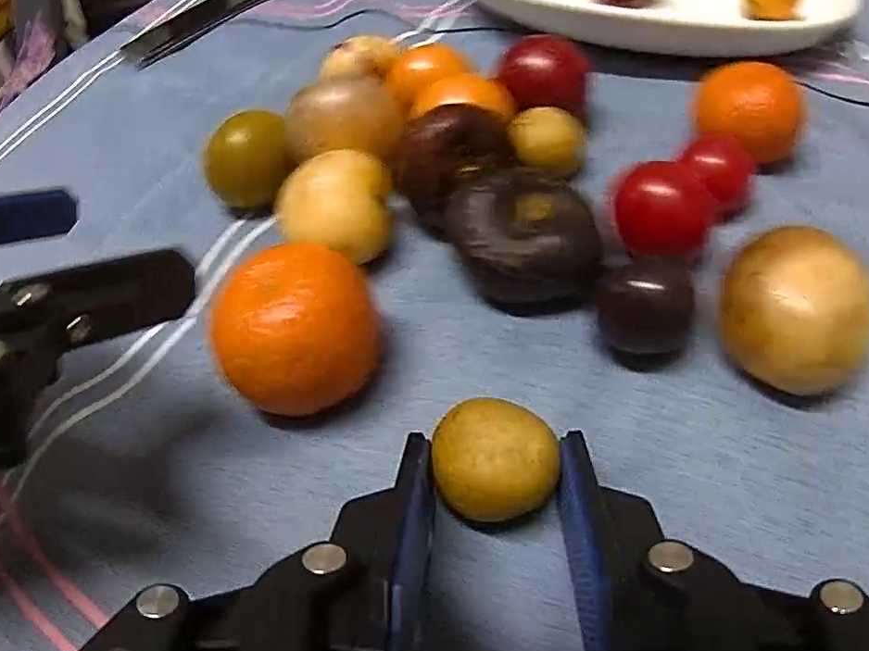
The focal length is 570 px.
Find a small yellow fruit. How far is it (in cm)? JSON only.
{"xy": [494, 472], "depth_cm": 10.9}
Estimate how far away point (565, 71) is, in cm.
20.1
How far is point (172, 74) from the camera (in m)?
0.325
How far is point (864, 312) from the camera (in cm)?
12.1
